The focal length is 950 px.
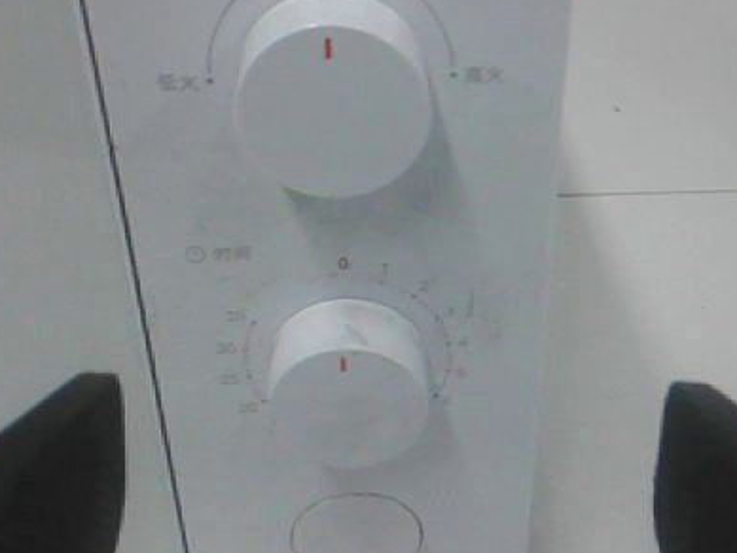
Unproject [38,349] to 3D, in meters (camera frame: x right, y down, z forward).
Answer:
(-0.076, 0.017, 0.225)

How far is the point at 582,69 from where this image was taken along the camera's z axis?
2.015 ft

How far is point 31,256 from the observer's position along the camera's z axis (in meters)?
0.211

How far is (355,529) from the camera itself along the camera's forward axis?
26.3cm

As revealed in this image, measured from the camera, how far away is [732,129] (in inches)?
21.50

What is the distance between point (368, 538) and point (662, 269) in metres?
0.232

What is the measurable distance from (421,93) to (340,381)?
0.070 metres

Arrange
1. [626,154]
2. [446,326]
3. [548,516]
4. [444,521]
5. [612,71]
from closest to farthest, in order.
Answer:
[446,326] → [444,521] → [548,516] → [626,154] → [612,71]

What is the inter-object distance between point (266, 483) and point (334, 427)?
42mm

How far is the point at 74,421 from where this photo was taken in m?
0.102

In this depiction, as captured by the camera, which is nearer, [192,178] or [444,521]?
[192,178]

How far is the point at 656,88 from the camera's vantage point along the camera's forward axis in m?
0.591

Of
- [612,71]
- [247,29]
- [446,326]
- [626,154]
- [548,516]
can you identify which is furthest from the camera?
[612,71]

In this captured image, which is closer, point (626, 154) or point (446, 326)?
point (446, 326)

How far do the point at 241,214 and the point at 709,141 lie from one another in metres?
0.402

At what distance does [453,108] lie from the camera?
19.2cm

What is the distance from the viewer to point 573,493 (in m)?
0.333

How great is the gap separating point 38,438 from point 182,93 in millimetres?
107

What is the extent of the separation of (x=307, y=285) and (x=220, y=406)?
4.2cm

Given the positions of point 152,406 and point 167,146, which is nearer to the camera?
point 167,146

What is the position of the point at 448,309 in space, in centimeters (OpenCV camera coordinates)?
(1.9, 0.8, 22.2)

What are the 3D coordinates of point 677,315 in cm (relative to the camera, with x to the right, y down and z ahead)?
(13.4, 1.7, 41.1)

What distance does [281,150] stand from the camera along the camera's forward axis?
180 mm
